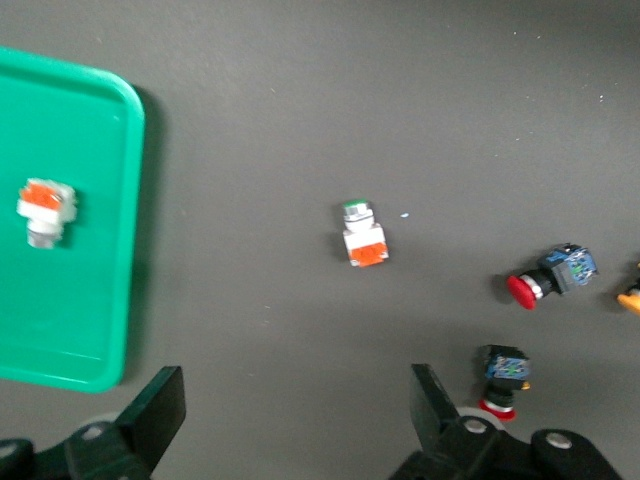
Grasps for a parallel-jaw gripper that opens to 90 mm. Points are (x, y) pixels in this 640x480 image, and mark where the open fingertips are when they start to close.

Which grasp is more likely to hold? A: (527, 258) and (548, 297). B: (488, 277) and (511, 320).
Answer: A

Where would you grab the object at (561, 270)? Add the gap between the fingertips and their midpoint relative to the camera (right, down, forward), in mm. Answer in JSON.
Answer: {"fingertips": [[532, 244], [553, 302]], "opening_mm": 72, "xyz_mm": [231, 31, 404]}

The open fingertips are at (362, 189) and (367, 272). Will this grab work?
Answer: Yes

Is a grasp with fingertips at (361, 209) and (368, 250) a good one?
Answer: No

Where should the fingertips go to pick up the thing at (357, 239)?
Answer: [[334, 237], [389, 223]]

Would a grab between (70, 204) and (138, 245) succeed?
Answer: No

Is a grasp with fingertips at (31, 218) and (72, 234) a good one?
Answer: Yes

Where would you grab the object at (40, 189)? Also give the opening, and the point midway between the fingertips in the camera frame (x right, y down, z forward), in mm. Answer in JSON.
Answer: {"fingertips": [[20, 181], [91, 222]], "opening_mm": 77, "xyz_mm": [-268, -42, 387]}

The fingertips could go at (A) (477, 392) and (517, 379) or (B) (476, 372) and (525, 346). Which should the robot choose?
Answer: B

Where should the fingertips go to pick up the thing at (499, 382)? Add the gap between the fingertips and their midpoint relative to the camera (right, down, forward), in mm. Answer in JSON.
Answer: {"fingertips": [[471, 378], [528, 378]], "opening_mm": 65, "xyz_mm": [200, 152, 435]}

